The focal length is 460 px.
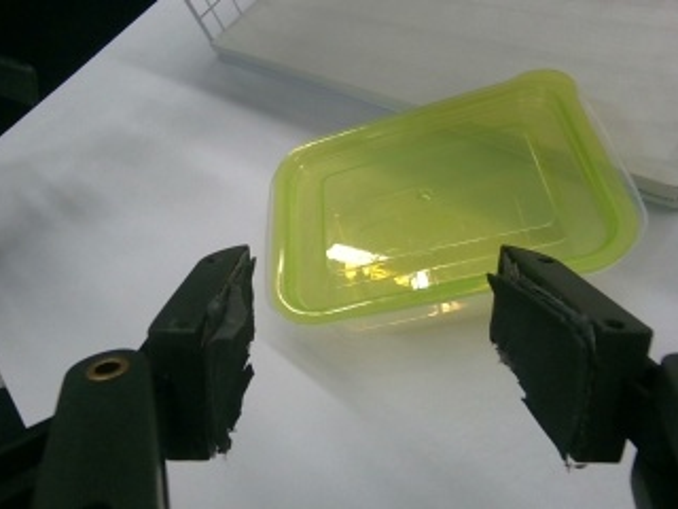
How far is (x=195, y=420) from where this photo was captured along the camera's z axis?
0.07 m

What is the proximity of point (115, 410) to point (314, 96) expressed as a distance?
1.086 feet

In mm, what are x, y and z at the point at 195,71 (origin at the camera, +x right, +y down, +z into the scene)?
(-136, -174, 435)

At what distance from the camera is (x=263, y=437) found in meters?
0.23

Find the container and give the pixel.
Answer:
[448, 219]

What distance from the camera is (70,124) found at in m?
0.46

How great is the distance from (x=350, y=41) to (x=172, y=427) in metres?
0.35

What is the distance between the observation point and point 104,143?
420 mm

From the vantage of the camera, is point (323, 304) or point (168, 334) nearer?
point (168, 334)

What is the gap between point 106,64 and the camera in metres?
0.50

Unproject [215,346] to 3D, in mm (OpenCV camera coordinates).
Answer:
(-20, 15, 74)

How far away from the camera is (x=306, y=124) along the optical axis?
345mm

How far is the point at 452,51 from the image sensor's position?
12.38 inches

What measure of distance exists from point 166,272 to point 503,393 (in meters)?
0.22

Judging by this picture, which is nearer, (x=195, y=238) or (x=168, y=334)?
(x=168, y=334)

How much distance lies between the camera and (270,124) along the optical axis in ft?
1.18

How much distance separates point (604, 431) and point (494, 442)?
0.448 ft

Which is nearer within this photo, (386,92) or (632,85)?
(632,85)
